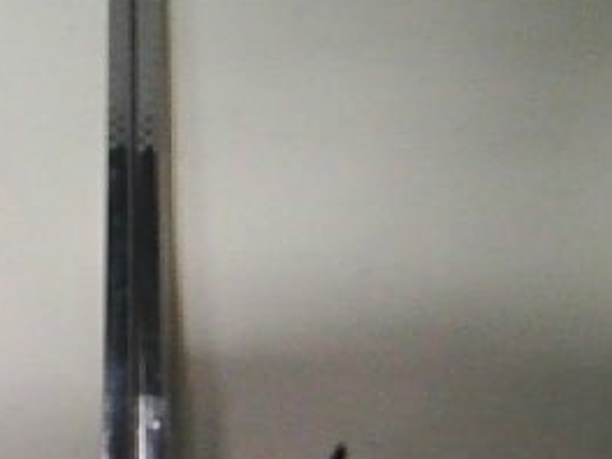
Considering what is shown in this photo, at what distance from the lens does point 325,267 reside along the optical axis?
0.536ft

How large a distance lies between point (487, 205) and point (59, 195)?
6.1 cm

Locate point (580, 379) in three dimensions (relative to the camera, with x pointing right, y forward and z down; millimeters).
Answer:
(36, 160, 20)

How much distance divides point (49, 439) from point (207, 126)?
0.169 feet

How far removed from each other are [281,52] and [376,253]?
3.2cm

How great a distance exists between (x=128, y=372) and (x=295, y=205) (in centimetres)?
3.4

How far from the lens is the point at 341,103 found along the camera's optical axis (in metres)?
0.165

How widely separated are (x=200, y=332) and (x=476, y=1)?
60mm

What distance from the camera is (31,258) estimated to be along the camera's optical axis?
0.166 m

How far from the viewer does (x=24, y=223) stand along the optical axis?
6.57 inches

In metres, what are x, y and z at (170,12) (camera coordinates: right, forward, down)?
(-0.020, 0.167, -0.032)

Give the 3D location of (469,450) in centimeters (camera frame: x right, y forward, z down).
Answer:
(2.2, 16.1, 3.0)

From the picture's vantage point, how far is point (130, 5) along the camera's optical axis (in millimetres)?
166

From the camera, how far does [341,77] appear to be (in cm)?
16.5

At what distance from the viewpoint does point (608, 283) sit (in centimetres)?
16.0

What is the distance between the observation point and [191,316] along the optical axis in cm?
16.5

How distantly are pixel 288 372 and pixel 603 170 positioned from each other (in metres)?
0.050

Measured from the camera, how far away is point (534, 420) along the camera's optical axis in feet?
0.525
